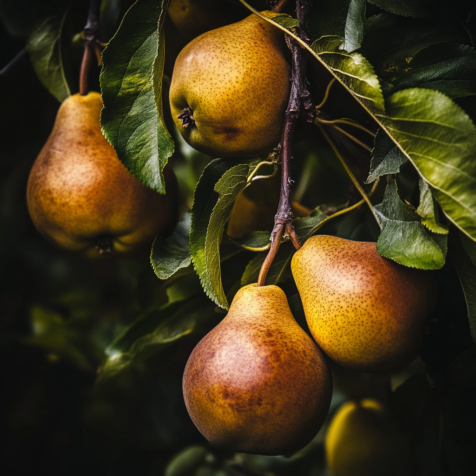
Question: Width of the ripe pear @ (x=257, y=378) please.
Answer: 0.075 meters

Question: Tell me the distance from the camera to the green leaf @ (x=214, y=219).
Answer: 0.375 meters

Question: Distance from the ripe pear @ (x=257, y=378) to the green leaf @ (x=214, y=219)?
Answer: 0.093 meters

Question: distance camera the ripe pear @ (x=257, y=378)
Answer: 0.335 meters

